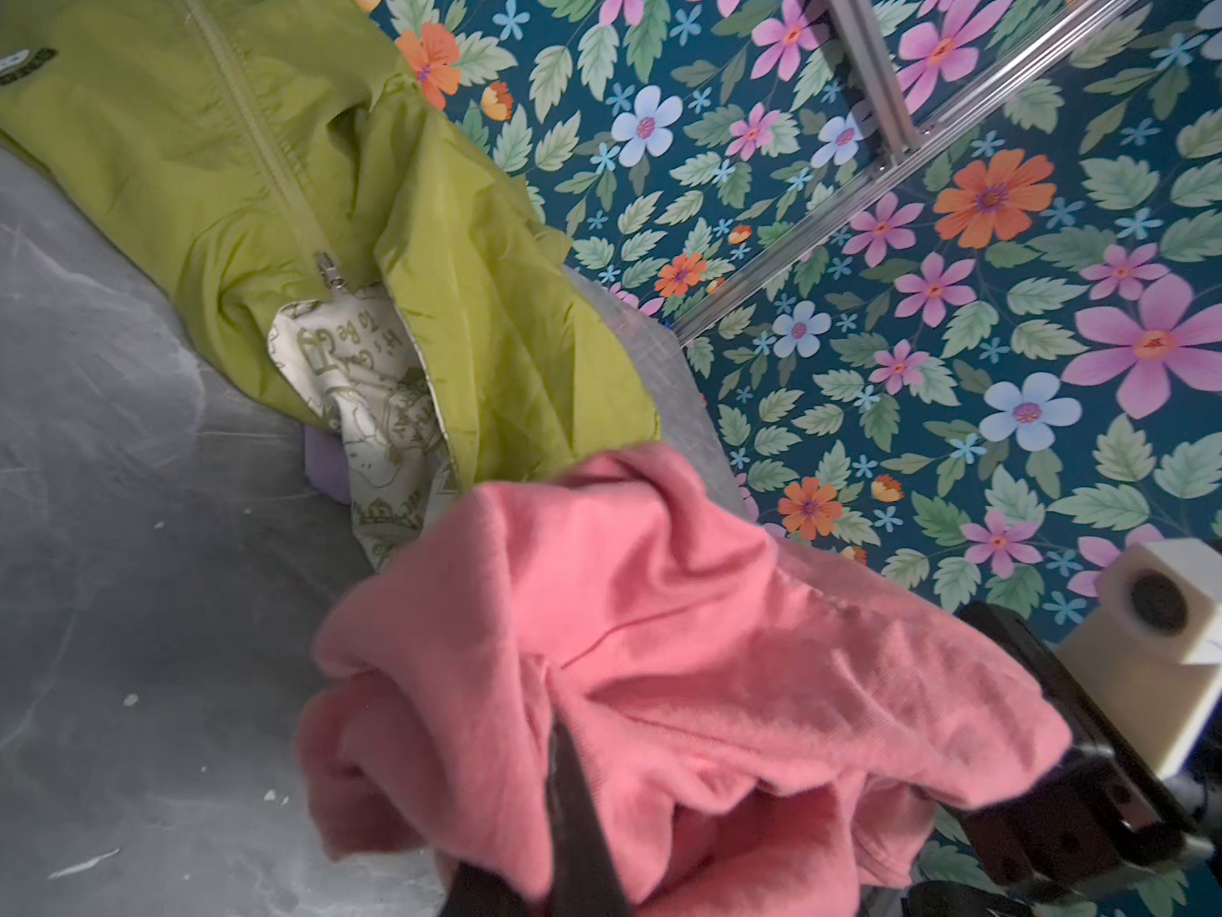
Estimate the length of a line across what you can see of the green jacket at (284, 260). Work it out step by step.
Real span ≈ 19.2 cm
Endpoints: (196, 346), (438, 112)
Apparent span = √((438 - 196)² + (346 - 112)²) = 337 px
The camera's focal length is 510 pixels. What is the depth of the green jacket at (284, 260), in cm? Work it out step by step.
Depth = focal length · real span / apparent span = 510 · 19.2 / 337 = 29.1 cm
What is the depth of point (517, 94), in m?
0.55
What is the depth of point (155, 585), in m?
0.23
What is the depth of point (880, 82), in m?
0.62
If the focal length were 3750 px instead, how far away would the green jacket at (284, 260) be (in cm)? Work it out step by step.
Depth = focal length · real span / apparent span = 3750 · 19.2 / 337 = 213.6 cm
